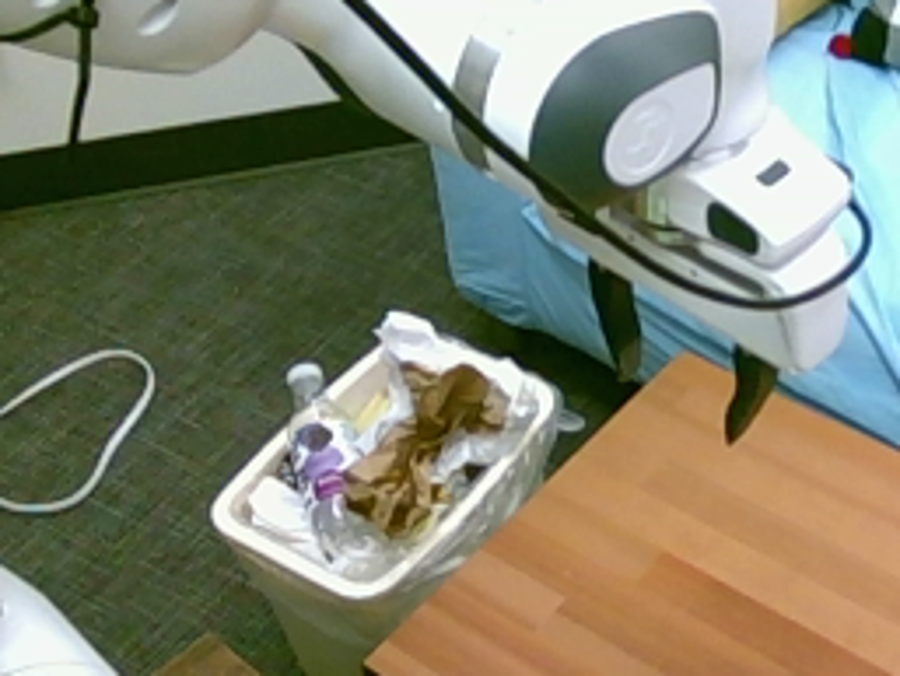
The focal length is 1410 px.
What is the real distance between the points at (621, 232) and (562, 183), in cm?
19.5
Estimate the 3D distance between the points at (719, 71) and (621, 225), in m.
0.184
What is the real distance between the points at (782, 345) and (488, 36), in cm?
24.1
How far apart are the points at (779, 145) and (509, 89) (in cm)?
17.8
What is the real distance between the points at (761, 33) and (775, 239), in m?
0.099
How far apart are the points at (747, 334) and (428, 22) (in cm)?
25.0
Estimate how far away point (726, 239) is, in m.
0.717
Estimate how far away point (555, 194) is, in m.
0.614
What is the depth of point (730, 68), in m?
0.633
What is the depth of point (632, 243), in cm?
80.0
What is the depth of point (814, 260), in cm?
72.6
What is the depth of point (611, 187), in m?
0.612
